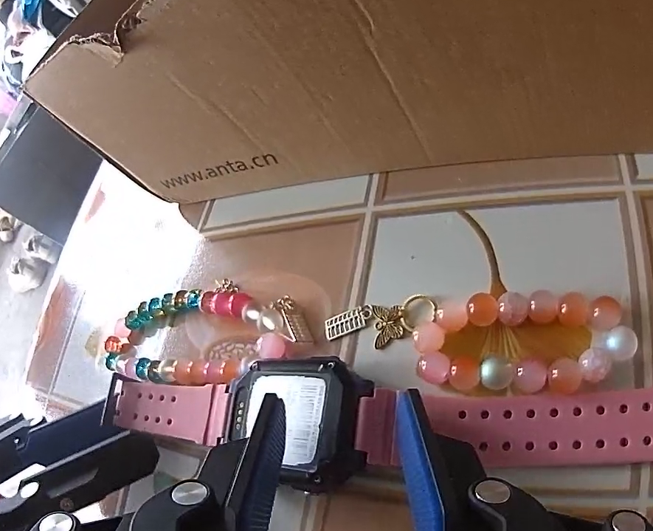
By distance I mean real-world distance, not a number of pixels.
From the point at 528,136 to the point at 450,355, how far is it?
0.08 metres

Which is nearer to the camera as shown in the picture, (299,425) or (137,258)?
(299,425)

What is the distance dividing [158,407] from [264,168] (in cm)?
10.5

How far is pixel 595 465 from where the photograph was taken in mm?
90

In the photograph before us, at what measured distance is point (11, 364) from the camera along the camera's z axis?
1345 millimetres

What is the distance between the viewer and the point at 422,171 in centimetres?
16.4

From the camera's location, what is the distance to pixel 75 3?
4.234 feet

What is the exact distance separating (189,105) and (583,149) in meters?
0.14

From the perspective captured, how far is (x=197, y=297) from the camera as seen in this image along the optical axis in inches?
7.27

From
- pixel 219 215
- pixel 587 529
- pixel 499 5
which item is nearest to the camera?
pixel 587 529

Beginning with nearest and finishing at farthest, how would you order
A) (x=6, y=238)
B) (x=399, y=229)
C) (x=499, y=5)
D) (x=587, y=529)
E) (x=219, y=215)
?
(x=587, y=529), (x=499, y=5), (x=399, y=229), (x=219, y=215), (x=6, y=238)

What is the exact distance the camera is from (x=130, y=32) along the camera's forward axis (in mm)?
124

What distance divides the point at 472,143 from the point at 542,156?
0.03 meters

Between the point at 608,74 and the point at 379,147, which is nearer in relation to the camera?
the point at 608,74

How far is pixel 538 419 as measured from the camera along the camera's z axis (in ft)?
0.33

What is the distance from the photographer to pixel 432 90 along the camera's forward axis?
0.421 feet

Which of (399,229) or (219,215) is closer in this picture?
(399,229)

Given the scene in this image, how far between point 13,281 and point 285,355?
1.79 metres

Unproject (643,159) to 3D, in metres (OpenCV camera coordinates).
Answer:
(0.104, -0.037, 0.121)

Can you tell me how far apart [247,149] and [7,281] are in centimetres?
212.5

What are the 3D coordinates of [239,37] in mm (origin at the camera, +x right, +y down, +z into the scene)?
(-26, -69, 123)

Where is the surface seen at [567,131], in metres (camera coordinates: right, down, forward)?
(0.076, -0.044, 0.127)

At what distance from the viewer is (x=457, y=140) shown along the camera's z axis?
14.6 cm
